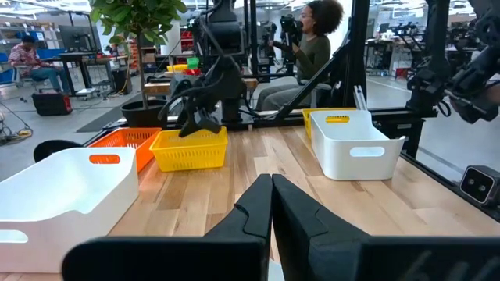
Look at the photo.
Does the white basket located at 356,153 lie closer than 7 in to the tips of the claw? Return a boolean.

false

how far is the yellow basket located at 195,151 off the gripper centerline, left or right? Round it. Tell me briefly.

5 in left, roughly.

Along the approach direction, how far is the yellow basket located at 195,151 past the fingertips? Round it. Tell me briefly.

15 in or so.

